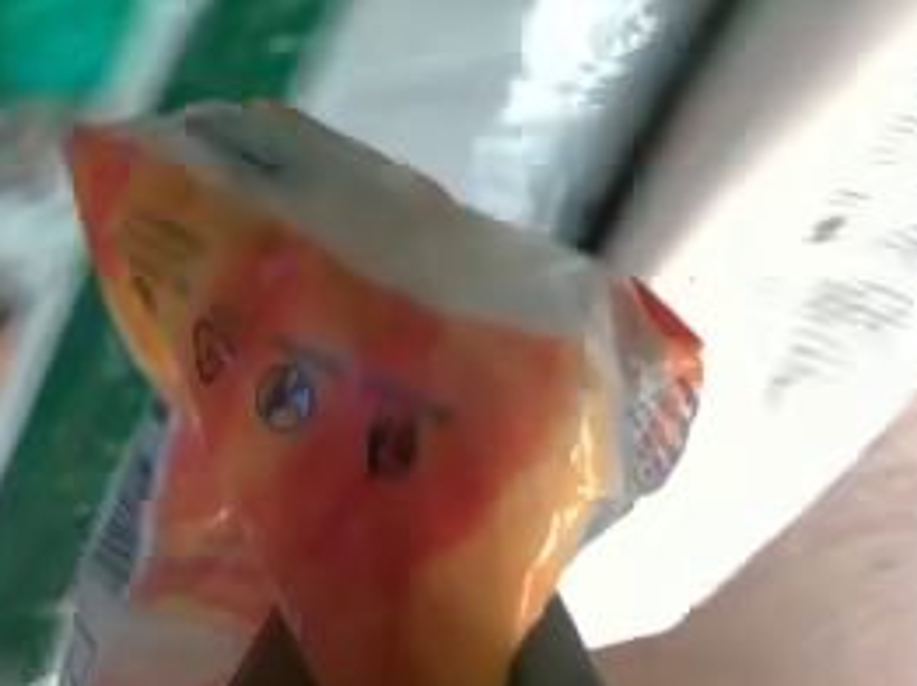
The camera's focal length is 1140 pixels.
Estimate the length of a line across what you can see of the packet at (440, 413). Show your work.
Actual span ≈ 3.8 cm
Edges: (228, 520), (656, 305)
Span in the image = √((656 - 228)² + (520 - 305)²) = 479 px
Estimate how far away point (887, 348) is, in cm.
18.5
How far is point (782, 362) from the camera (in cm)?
18.4
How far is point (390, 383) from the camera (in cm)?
7.5
